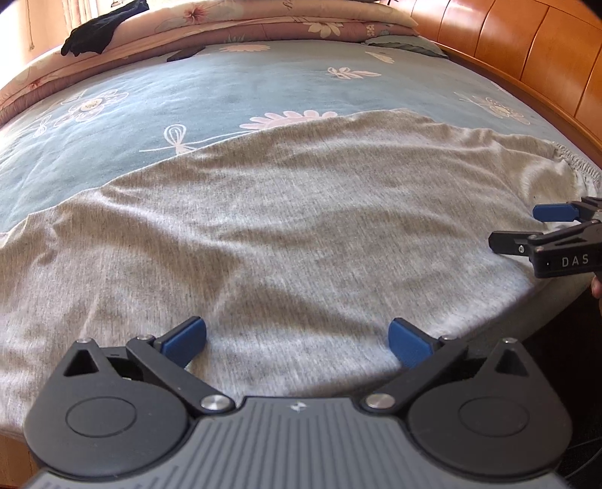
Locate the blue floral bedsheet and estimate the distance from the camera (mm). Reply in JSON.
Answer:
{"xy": [196, 98], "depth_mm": 363}

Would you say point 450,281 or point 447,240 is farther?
point 447,240

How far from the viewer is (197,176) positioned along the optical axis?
22.1 cm

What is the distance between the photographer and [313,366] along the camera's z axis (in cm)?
13.5

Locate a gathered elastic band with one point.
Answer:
(581, 168)

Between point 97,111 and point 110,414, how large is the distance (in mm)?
548

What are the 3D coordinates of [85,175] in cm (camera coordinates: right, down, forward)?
(-23.4, -8.6, 23.6)

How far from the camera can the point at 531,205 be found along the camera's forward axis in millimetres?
231

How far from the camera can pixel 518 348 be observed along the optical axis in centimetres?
7.2

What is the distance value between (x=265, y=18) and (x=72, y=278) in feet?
3.36

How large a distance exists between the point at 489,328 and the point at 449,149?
204 millimetres

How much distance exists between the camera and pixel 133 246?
17.4 cm

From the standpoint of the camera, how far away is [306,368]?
0.13m

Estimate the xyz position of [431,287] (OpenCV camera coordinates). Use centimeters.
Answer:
(8.9, 2.2, 17.0)

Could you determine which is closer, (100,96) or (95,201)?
(95,201)

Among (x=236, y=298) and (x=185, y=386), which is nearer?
(x=185, y=386)

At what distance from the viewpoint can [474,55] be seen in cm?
76.2

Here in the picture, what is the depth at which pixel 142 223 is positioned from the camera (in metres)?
0.18
